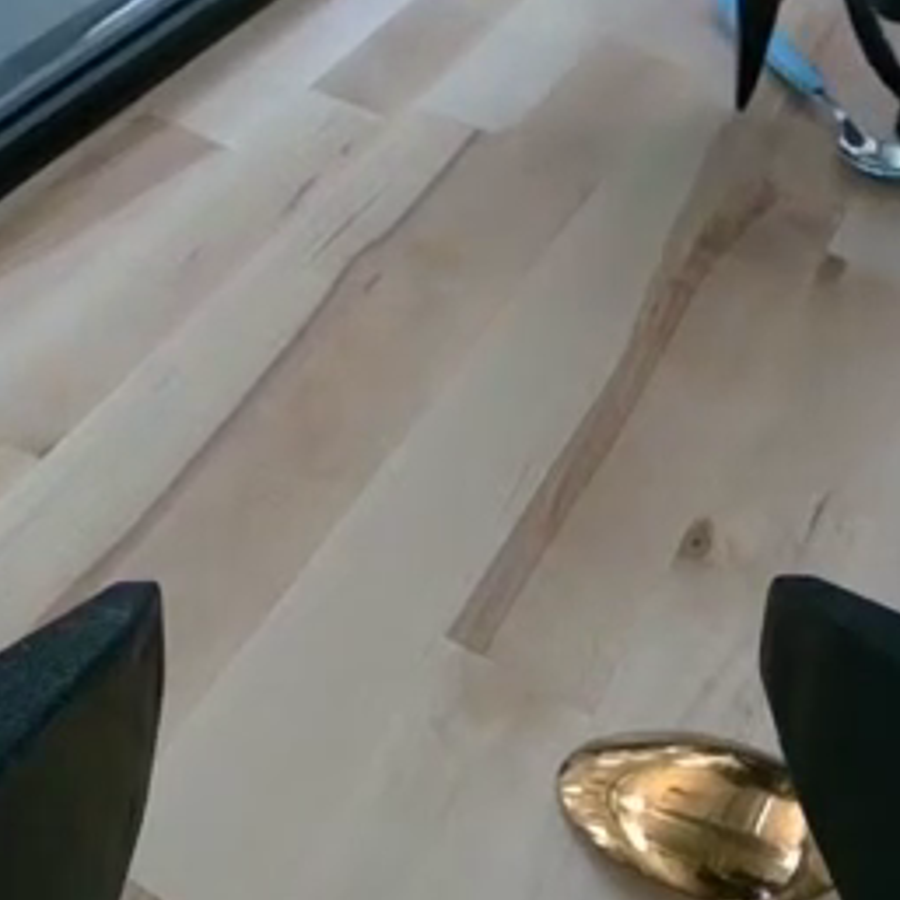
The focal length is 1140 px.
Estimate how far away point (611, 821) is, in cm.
27.1
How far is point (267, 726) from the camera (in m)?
0.29
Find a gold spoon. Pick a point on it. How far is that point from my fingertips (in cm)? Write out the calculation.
Where the fingertips would meet: pixel (469, 627), depth ≈ 11.0 cm
Gold spoon: pixel (677, 800), depth ≈ 27.2 cm
Ahead = object depth − fingertip depth = 27.2 − 11.0 = 16.2 cm
Right of the fingertips ≈ 6.5 cm
Down from the fingertips ≈ 7.0 cm
Distance = √(ahead² + right² + down²) = √(16.2² + 6.5² + 7.0²) = 18.8 cm
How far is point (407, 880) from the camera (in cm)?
26.5
